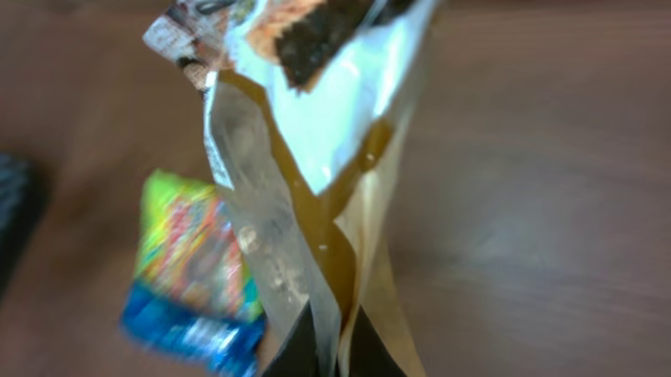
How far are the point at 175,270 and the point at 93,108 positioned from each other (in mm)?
368

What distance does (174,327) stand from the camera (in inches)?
13.62

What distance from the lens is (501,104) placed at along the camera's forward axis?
325 mm

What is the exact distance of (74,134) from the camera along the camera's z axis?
0.559 meters

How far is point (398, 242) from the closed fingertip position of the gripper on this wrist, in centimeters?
23.7

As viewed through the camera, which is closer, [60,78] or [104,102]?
[104,102]

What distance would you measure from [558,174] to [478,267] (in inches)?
4.15

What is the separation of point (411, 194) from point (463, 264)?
3.13 inches

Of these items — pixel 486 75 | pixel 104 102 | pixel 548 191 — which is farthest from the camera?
pixel 104 102

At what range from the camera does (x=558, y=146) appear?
0.296 m

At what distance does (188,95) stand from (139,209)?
17.3 cm

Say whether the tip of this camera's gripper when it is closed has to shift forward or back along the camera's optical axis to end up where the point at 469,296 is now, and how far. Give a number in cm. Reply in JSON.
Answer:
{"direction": "forward", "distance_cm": 19.4}

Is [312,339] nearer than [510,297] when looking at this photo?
Yes

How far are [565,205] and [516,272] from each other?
0.070 m

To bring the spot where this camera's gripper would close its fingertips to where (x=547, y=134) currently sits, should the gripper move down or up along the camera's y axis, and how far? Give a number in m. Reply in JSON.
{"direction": "up", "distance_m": 0.082}

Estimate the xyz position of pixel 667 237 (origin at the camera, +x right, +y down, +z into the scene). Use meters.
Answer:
(0.251, 0.038, 0.253)

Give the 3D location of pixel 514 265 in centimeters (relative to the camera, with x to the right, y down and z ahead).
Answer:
(15.2, 6.6, 28.3)

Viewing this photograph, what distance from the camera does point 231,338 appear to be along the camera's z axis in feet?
1.054

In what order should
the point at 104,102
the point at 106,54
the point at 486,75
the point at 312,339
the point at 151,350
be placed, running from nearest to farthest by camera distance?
1. the point at 312,339
2. the point at 486,75
3. the point at 151,350
4. the point at 104,102
5. the point at 106,54

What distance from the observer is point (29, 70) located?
67.6 centimetres

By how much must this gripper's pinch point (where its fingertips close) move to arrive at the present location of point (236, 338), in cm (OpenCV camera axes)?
(-9.1, 10.9, 22.6)

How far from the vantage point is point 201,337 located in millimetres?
326

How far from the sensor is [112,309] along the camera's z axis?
0.426 meters

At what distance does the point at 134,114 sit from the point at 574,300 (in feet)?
1.929

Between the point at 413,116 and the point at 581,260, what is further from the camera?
the point at 413,116

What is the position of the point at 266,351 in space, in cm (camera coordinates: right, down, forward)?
(-6.6, 16.5, 33.9)

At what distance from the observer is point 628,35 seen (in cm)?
30.1
